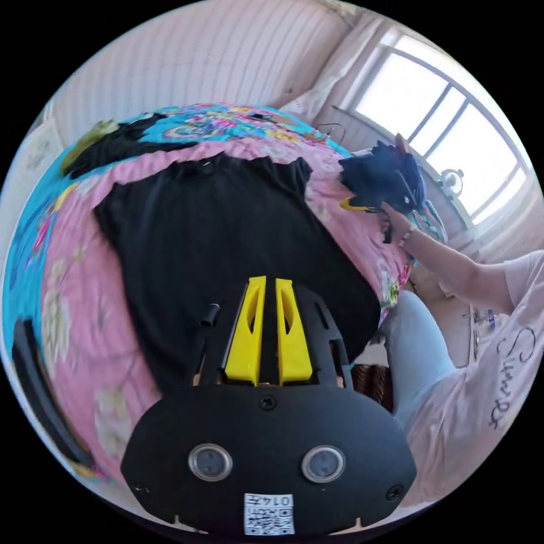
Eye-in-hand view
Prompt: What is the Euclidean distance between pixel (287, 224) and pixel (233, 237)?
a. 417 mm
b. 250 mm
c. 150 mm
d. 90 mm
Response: c

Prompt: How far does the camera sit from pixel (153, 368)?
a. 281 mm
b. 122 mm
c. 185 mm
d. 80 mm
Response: c

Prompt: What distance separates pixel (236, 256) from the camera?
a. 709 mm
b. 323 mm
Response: b

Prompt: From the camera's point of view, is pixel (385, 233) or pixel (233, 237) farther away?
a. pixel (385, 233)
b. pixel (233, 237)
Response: a

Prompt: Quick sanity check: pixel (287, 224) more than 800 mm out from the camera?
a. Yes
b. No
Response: b

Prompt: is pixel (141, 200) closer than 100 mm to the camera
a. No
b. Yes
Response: a

